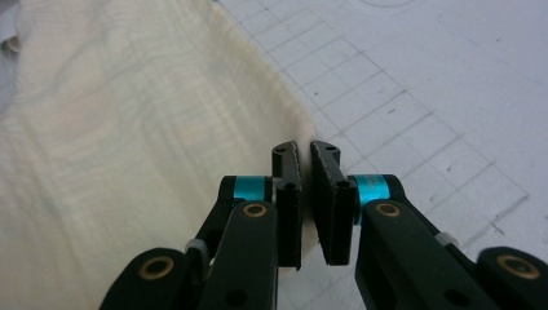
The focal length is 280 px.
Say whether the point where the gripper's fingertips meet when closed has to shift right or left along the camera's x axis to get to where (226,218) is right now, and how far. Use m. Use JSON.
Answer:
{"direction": "left", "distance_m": 0.021}

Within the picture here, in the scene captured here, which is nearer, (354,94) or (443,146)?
(443,146)

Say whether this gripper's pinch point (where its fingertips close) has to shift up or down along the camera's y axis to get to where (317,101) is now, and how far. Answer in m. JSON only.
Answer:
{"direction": "up", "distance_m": 0.038}

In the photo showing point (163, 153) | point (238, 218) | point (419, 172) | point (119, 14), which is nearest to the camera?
point (238, 218)

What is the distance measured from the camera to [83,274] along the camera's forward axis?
0.447 feet

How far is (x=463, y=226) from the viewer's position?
5.01 inches

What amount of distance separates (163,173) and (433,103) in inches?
6.18

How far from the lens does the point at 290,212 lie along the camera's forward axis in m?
0.077

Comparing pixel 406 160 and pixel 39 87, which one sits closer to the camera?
pixel 406 160

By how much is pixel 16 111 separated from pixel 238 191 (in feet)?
0.640

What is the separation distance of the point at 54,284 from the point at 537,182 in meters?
0.237

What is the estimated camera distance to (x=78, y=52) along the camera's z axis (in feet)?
0.677

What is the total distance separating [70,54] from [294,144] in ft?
0.644

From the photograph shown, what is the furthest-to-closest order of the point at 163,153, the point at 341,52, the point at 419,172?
the point at 341,52
the point at 163,153
the point at 419,172

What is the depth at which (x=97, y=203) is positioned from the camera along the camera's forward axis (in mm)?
153

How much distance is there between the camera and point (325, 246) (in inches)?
3.32

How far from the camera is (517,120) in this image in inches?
5.81

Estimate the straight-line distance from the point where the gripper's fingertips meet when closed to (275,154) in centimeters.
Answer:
1.8

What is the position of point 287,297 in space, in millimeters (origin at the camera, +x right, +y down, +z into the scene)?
(6, 62, 121)

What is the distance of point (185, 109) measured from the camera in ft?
0.570

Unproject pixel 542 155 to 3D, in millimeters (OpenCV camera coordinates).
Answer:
(133, 1, 138)

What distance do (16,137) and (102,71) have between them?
0.067 meters

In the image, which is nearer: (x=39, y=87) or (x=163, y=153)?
(x=163, y=153)

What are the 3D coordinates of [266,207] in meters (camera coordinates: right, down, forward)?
(-0.002, 0.013, 0.071)

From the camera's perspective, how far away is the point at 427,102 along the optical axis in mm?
159

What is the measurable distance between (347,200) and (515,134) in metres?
0.127

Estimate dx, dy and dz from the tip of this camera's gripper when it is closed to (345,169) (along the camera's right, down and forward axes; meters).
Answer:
(0.029, 0.001, 0.034)
